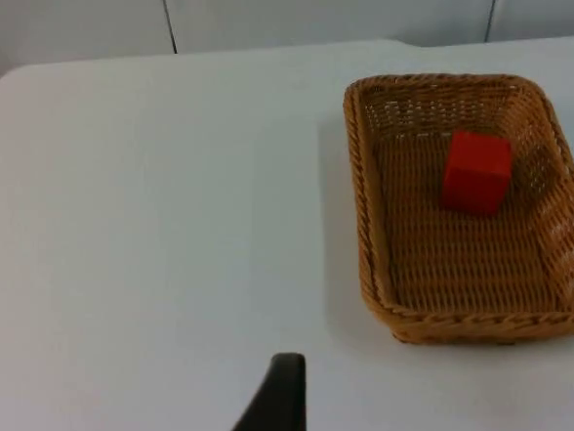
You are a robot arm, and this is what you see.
est. distance the basket at (362, 230) to the cube at (476, 172) (cm) = 11.7
lens-to-cube at (476, 172) distance (cm) = 49.3
depth reading for the basket at (362, 230) (cm) = 45.3
Distance (the surface at (4, 275), the surface at (48, 426)) (cm) = 15.2
depth to the surface at (13, 284) (cm) = 50.5
